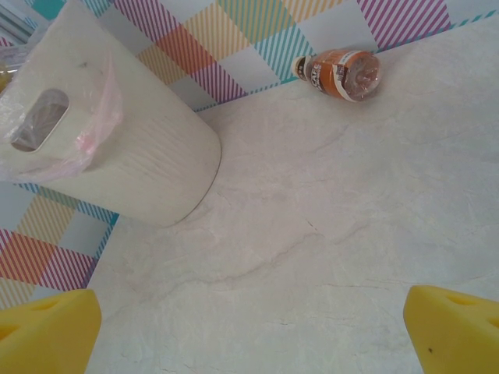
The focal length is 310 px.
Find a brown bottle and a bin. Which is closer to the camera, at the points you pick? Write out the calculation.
Brown bottle: pixel (345, 74), depth ~ 35.4 cm
Bin: pixel (150, 174), depth ~ 44.6 cm
Compare the depths: 35.4 < 44.6
Answer: brown bottle
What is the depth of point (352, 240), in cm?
32.2
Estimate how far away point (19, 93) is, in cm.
32.1
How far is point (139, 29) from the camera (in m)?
0.55
